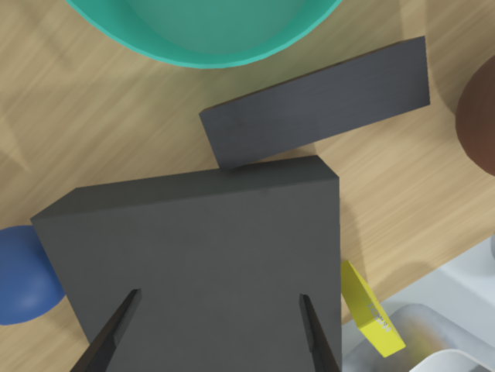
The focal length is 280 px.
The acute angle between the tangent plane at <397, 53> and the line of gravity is 90 deg.
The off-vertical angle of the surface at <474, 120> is 0 deg.
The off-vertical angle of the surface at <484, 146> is 11 deg.
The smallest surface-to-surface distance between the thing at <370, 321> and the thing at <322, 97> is 9.9 cm.
